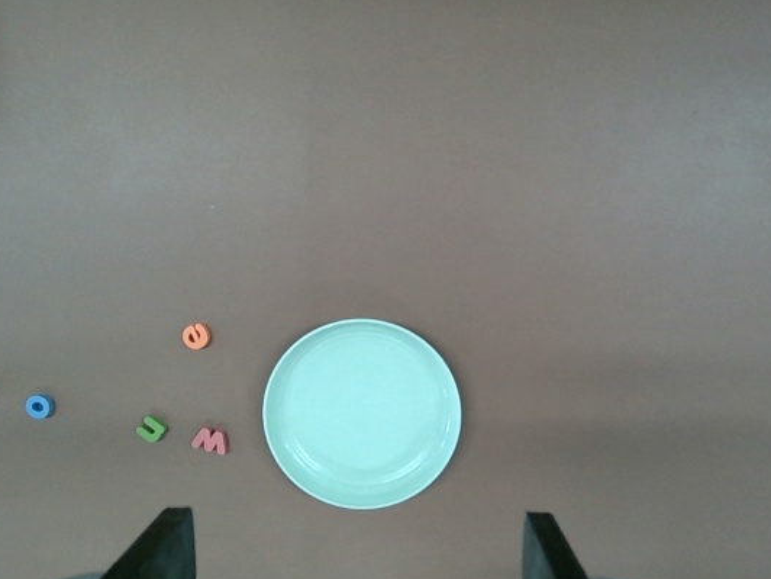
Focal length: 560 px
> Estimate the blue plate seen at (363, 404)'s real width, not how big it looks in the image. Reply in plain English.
The breadth of the blue plate seen at (363, 404) is about 19.8 centimeters.
